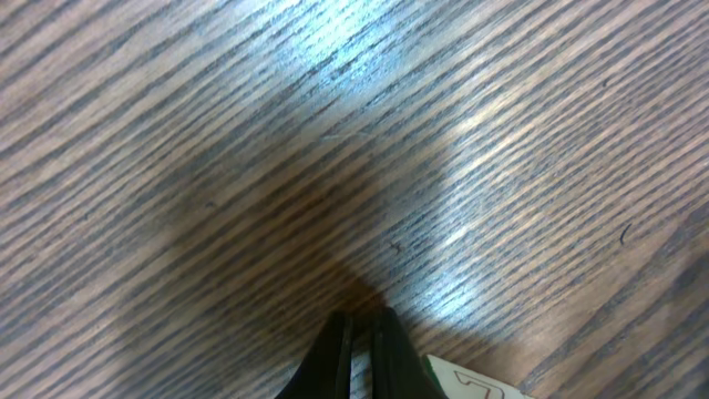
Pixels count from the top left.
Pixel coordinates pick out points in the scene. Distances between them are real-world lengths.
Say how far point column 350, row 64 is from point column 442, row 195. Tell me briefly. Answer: I get 3.9 centimetres.
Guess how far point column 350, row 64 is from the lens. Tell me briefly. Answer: Somewhere near 8.5 centimetres.
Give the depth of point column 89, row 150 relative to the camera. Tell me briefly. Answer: Point column 89, row 150 sits about 8.4 centimetres away.
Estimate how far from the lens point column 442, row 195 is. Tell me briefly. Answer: About 9.2 centimetres.
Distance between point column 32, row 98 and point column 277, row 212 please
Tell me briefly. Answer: My estimate is 6.1 centimetres.
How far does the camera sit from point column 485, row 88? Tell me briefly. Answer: That's 8.8 centimetres.
